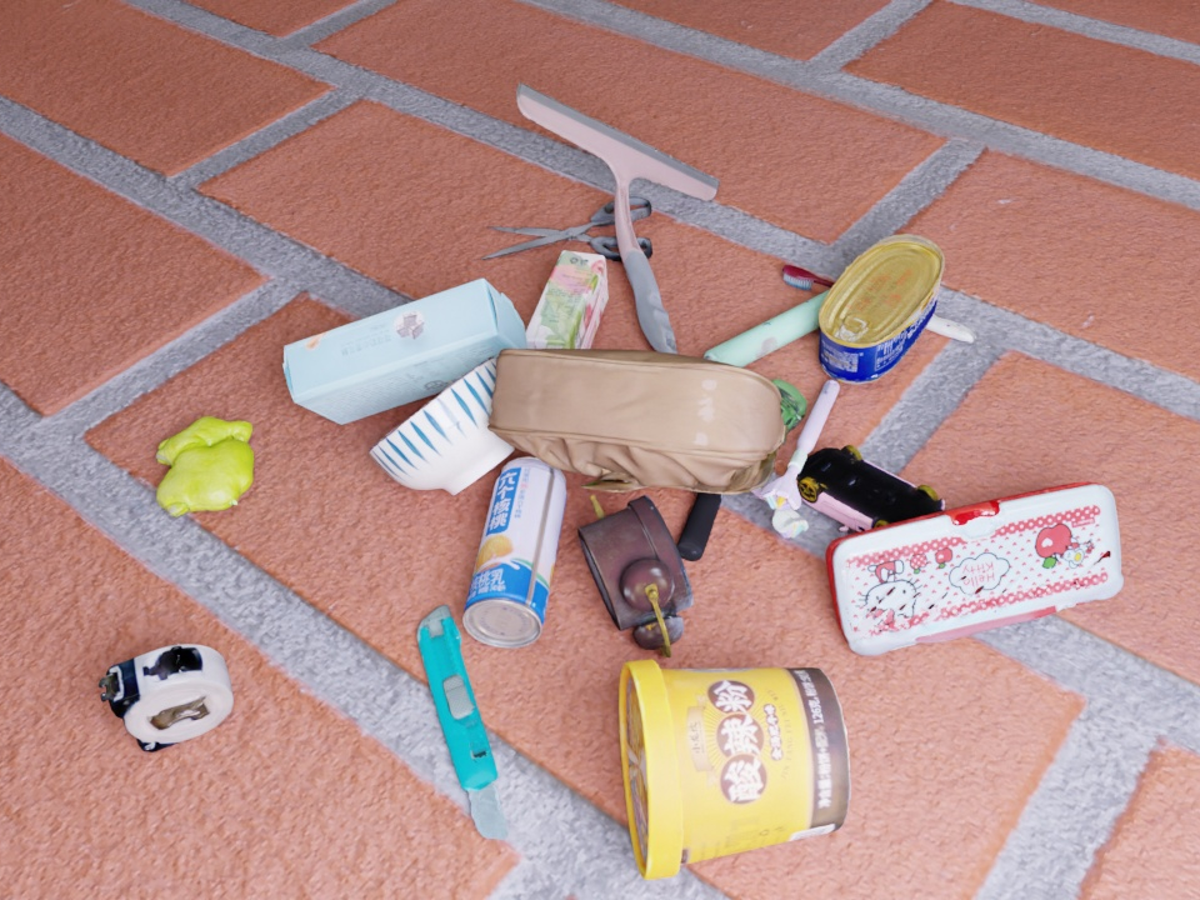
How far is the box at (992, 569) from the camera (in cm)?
76.4
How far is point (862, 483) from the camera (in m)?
0.81
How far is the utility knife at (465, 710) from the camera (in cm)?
73.2
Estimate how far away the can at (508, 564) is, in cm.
80.2
